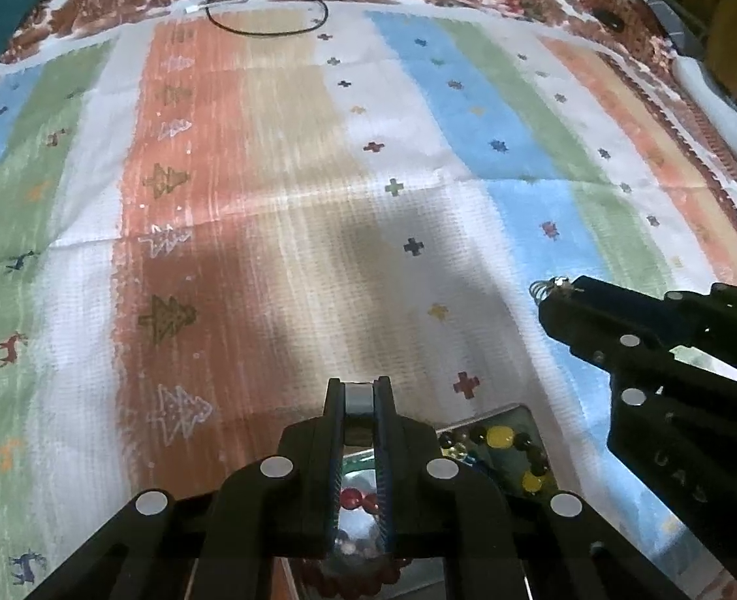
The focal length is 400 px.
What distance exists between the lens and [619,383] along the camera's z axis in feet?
0.323

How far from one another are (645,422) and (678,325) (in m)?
0.063

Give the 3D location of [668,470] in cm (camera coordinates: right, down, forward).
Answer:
(6.9, 3.9, 6.7)

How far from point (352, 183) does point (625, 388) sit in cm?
28.1

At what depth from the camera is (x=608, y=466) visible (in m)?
0.246

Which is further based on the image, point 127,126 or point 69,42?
point 69,42

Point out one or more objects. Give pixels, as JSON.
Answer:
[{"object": "red bead bracelet", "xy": [351, 576]}]

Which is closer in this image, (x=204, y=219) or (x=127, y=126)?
(x=204, y=219)

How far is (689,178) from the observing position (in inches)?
19.16

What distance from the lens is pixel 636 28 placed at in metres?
0.704

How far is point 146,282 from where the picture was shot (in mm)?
258

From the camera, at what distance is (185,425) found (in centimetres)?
21.7

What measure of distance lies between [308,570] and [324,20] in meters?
0.626

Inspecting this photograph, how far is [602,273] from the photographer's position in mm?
339

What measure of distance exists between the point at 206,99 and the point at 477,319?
343mm

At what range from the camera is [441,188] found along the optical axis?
34.4 cm

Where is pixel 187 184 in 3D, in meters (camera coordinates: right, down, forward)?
(-0.152, -0.097, 0.305)

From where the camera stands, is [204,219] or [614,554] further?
[204,219]
